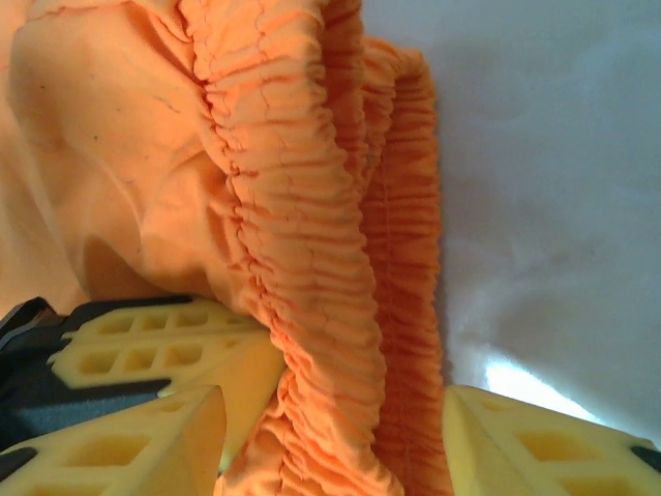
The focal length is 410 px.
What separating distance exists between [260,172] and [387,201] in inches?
1.36

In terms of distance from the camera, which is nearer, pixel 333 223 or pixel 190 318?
pixel 333 223

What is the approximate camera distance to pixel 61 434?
2.66 inches

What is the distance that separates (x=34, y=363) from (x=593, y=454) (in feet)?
0.451

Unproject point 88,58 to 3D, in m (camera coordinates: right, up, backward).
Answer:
(-0.068, 0.053, -0.114)

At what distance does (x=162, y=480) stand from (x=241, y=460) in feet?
0.200

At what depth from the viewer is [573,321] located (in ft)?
0.302

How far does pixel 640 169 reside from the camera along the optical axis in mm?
79

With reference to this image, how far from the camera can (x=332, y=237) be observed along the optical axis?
0.089 m

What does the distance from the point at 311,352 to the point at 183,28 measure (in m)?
0.084

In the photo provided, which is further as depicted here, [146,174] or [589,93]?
[146,174]

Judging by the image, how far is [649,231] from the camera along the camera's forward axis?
0.080m

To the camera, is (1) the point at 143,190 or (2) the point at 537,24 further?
(1) the point at 143,190

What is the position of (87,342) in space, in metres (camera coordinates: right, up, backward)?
(-0.073, -0.028, -0.120)

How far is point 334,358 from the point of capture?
94 millimetres

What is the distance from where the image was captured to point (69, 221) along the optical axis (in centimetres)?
13.8

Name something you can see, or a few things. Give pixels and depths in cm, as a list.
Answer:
- waistband [310,258]: 9.1 cm

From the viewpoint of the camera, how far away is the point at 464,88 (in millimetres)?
95
